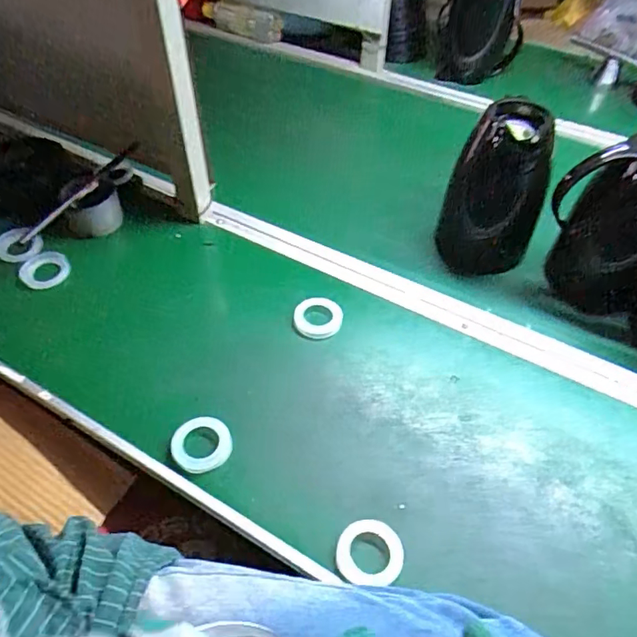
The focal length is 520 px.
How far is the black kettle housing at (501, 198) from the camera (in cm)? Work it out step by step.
Edge pixels: (526, 99), (467, 276)
Actual span: about 25.6 cm
Span in the image = sqrt((526 - 467)^2 + (276 - 99)^2) = 187 px
Depth = focal length * actual span / span in the image = 520 * 25.6 / 187 = 71.2 cm
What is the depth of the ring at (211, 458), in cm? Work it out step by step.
Edge pixels: (169, 445), (232, 445)
Actual span: about 6.5 cm
Span in the image = 232 - 169 = 63 px
Depth = focal length * actual span / span in the image = 520 * 6.5 / 63 = 53.7 cm
